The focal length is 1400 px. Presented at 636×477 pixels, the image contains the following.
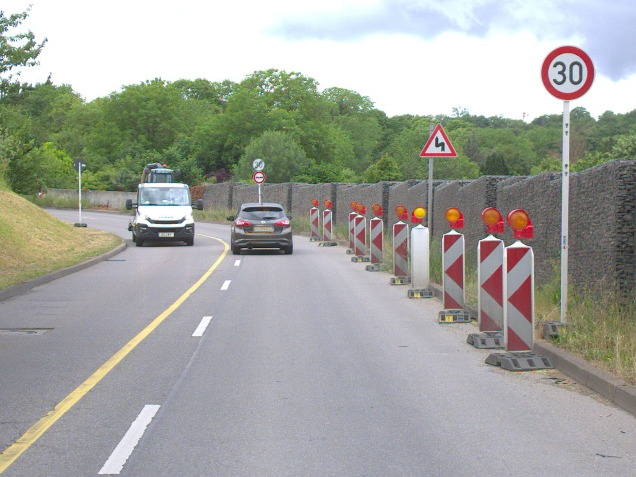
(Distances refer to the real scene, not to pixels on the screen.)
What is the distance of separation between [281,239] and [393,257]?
8.30 m

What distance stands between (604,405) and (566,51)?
194 inches

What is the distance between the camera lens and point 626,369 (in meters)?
12.1

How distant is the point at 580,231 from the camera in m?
18.3

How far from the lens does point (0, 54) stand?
85.4ft

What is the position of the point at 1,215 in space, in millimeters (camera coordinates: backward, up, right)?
(-38971, 641, -8850)

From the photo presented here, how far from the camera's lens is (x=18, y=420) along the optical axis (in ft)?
34.4

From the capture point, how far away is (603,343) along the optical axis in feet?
45.0

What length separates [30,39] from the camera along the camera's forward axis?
29.3 metres

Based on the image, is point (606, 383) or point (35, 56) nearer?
point (606, 383)

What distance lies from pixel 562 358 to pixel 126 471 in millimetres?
6612

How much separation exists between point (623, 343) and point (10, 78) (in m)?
17.5

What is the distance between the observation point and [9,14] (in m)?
27.2

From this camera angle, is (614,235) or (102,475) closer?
(102,475)

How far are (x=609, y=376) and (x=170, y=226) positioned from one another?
36838 millimetres

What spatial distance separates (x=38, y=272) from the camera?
97.9 feet

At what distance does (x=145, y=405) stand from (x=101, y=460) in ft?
7.66

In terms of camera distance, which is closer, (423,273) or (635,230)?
(635,230)

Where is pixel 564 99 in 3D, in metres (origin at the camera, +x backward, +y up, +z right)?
(-14.89, 1.47, 2.62)

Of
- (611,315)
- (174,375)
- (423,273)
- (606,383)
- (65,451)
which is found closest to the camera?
(65,451)

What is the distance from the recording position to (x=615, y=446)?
372 inches

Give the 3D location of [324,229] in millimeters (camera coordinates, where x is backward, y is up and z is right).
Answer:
(-50822, 316, 235)

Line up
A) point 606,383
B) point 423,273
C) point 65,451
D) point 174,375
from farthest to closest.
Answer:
point 423,273 > point 174,375 > point 606,383 > point 65,451
